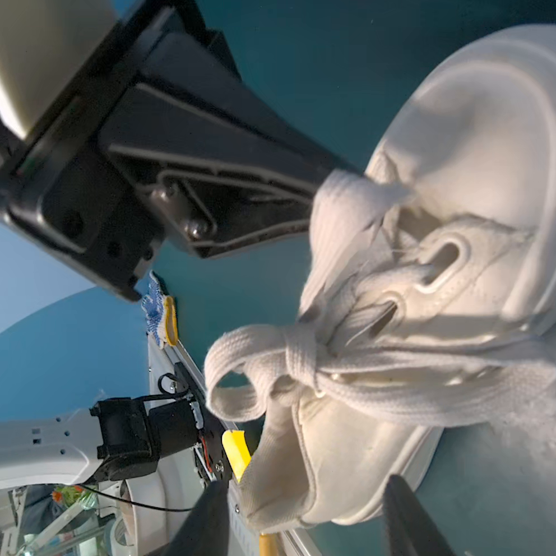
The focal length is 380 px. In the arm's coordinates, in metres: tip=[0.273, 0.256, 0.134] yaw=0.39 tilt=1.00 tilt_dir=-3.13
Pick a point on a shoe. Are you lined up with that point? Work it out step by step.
Shoe: at (457, 249)
Spot straight below the gripper: (458, 414)
Offset right in the image: about -0.004 m
Offset up in the image: about 0.054 m
Image right, in the arm's axes = (cos(yaw), sin(yaw)) = (cos(0.39), sin(0.39)) = (0.925, 0.380)
Image up, in the arm's axes = (-sin(yaw), cos(yaw)) = (-0.380, 0.925)
Move = offset right * image right + offset up * image up = -0.004 * (0.925, 0.380) + 0.054 * (-0.380, 0.925) = (-0.024, 0.048) m
Goal = tip + move = (0.273, 0.256) + (-0.024, 0.048) = (0.249, 0.304) m
Distance to move = sqrt((-0.024)^2 + 0.048^2) = 0.054 m
Lined up (within 0.02 m)? 0.054 >= 0.02, so no
